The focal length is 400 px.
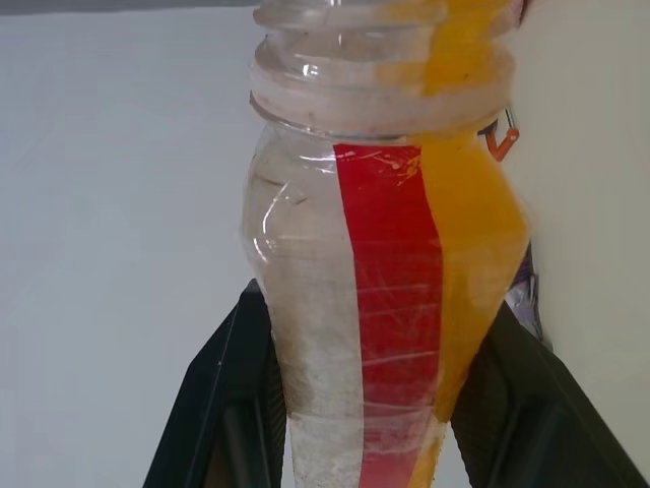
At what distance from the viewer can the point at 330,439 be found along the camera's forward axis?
3.03 inches

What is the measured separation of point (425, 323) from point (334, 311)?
0.01 meters

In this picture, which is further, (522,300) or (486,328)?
(522,300)

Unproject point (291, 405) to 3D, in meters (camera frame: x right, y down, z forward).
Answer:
(-0.006, 0.030, 0.076)

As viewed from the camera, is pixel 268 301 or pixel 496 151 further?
pixel 496 151

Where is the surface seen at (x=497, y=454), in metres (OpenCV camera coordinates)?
(0.028, 0.034, 0.065)

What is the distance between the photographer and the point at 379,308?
5.8 cm

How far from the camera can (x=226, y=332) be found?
0.07 metres

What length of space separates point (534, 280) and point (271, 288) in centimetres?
45.6

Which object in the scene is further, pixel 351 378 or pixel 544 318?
pixel 544 318

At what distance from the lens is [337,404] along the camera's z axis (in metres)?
0.07

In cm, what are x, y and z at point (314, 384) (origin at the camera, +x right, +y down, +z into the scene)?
(-0.2, 2.3, 6.9)

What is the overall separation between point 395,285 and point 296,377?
0.087ft

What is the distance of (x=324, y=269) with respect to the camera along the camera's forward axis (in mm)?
58

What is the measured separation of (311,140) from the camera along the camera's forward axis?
62 mm

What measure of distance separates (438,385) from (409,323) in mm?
15

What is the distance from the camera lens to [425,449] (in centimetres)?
7.8

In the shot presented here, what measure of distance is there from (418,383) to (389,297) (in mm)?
18

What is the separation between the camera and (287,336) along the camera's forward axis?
0.07 meters

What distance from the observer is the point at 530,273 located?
1.474 feet
